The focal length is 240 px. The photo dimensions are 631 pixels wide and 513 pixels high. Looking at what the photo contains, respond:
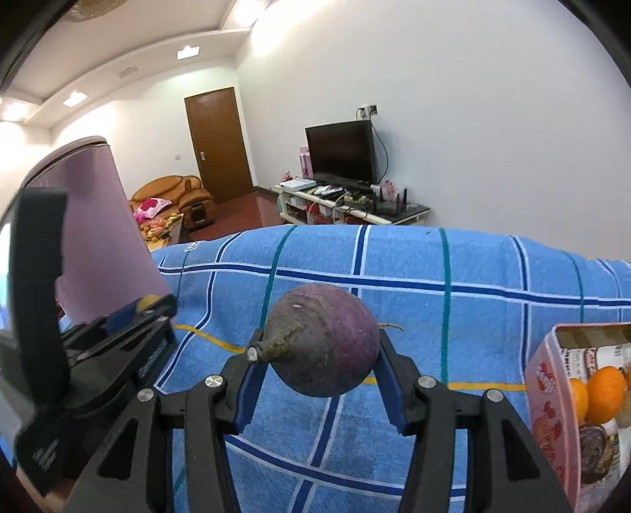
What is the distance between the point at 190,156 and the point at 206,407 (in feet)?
14.55

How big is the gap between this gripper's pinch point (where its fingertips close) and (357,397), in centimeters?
6.4

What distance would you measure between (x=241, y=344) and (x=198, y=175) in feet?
14.09

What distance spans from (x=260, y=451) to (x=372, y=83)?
1837mm

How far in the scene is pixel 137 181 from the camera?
118.51 inches

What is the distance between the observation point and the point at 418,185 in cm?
136.3

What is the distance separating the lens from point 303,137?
2.27 metres

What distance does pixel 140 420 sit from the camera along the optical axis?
0.161 feet

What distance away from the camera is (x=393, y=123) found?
4.239 feet

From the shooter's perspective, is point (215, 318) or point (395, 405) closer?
point (395, 405)

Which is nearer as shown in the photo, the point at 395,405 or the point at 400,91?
the point at 395,405

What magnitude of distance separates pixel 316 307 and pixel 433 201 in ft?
4.87

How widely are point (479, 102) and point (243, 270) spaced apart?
1.31 meters

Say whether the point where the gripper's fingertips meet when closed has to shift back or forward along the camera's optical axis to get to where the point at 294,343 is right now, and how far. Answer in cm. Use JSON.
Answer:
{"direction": "back", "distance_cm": 4.4}

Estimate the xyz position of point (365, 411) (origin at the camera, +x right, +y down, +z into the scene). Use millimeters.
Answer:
(33, 95, 143)

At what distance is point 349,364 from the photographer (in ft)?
0.28

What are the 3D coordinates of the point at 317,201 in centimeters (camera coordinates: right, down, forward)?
(0.2, -51.9, 172.5)

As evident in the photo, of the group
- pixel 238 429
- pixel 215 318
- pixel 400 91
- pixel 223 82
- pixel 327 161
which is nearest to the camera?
pixel 238 429

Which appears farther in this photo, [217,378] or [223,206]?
[223,206]

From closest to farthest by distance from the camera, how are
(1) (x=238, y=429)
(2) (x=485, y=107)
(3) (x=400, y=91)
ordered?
(1) (x=238, y=429), (2) (x=485, y=107), (3) (x=400, y=91)

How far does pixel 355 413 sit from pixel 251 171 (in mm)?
4547

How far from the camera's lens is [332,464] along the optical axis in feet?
0.37

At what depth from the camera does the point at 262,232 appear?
271 millimetres

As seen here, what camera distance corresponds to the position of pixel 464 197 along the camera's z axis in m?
1.11

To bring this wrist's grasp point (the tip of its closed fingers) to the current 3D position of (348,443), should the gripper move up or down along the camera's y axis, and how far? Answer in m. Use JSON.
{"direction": "down", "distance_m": 0.073}

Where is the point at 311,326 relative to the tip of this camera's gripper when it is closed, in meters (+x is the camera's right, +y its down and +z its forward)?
(-0.003, -0.017, -0.043)

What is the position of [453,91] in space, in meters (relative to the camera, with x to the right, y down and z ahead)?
(0.707, -0.935, 0.843)
